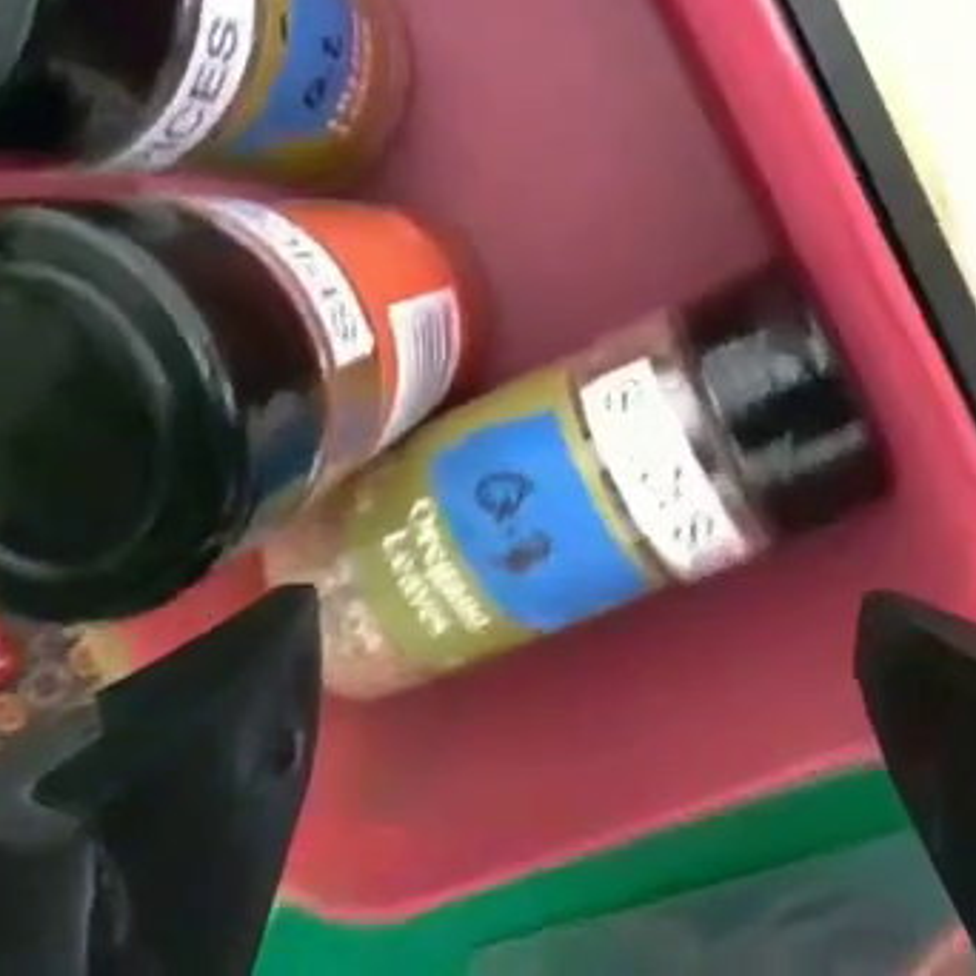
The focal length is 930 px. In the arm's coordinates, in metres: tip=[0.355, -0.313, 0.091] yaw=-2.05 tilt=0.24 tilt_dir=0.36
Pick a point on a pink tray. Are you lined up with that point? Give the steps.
Pink tray: at (726, 178)
Spot straight below the gripper: (623, 531)
Error right in the image ≈ 0.015 m
Error up in the image ≈ 0.058 m
Image right, in the arm's axes = (cos(yaw), sin(yaw)) = (cos(-2.05), sin(-2.05)) = (-0.461, -0.887)
Image up, in the arm's axes = (-sin(yaw), cos(yaw)) = (0.887, -0.461)
Move = error right * image right + error up * image up = 0.015 * (-0.461, -0.887) + 0.058 * (0.887, -0.461) = (0.045, -0.040) m
New position = tip + move = (0.355, -0.313) + (0.045, -0.040) = (0.400, -0.353) m
Distance to move = sqrt(0.045^2 + (-0.040)^2) = 0.060 m
Lined up (within 0.02 m)? 0.060 >= 0.02, so no
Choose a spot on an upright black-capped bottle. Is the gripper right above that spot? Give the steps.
Upright black-capped bottle: at (72, 409)
Spot straight below the gripper: (623, 531)
Error right in the image ≈ -0.049 m
Error up in the image ≈ 0.027 m
Image right, in the arm's axes = (cos(yaw), sin(yaw)) = (cos(-2.05), sin(-2.05)) = (-0.461, -0.887)
Image up, in the arm's axes = (-sin(yaw), cos(yaw)) = (0.887, -0.461)
Move = error right * image right + error up * image up = -0.049 * (-0.461, -0.887) + 0.027 * (0.887, -0.461) = (0.047, 0.031) m
New position = tip + move = (0.355, -0.313) + (0.047, 0.031) = (0.402, -0.282) m
Distance to move = sqrt(0.047^2 + 0.031^2) = 0.056 m
Lined up (within 0.02 m)? 0.056 >= 0.02, so no
